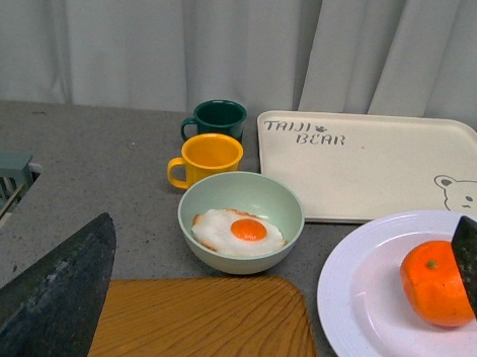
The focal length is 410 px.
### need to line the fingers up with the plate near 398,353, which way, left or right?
right

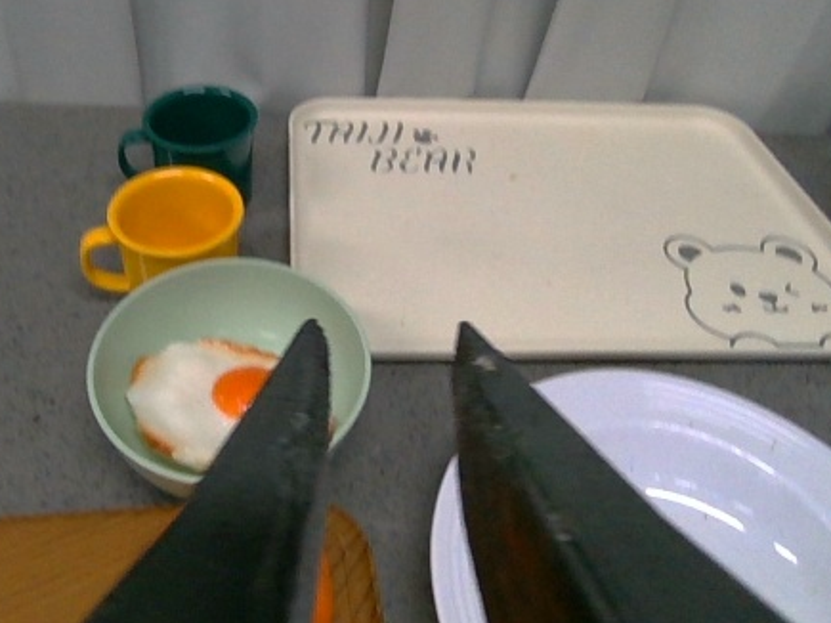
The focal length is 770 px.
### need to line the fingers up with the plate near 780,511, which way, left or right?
right

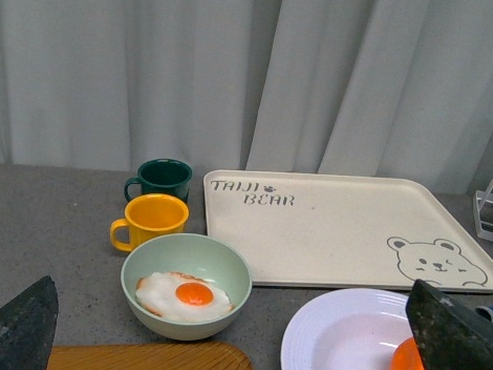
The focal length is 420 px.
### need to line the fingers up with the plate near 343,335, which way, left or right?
right

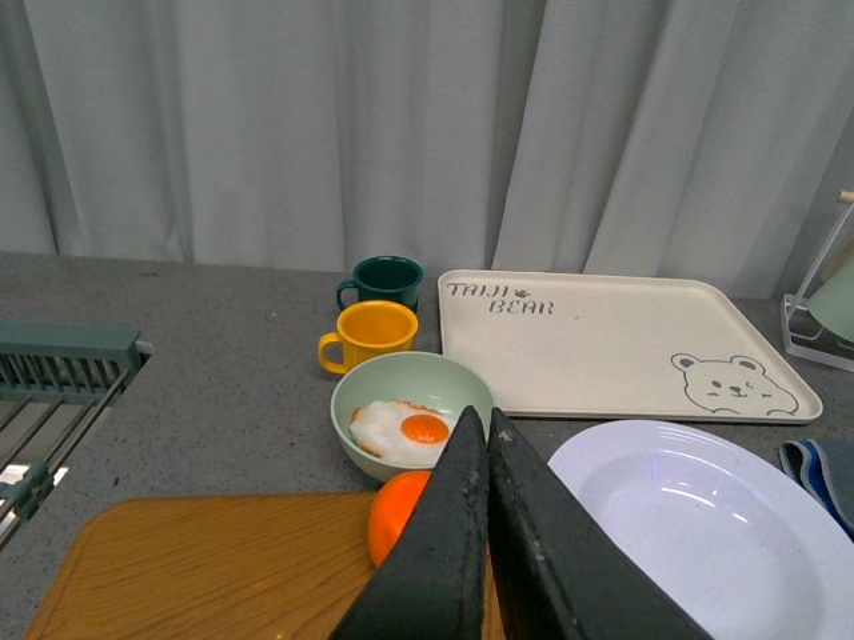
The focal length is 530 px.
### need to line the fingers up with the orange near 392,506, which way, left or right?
left

